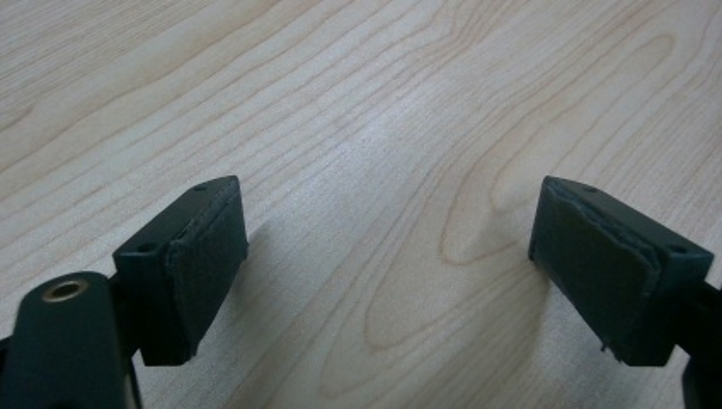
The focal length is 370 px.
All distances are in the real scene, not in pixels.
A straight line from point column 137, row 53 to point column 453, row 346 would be 0.14 m long.
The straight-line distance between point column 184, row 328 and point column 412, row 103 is 0.09 m.
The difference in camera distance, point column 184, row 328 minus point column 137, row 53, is -0.07 m.
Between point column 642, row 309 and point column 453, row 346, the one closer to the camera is point column 642, row 309.
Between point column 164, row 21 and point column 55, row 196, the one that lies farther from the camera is point column 164, row 21.
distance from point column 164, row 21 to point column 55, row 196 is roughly 0.08 m
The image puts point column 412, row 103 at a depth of 0.12 m.
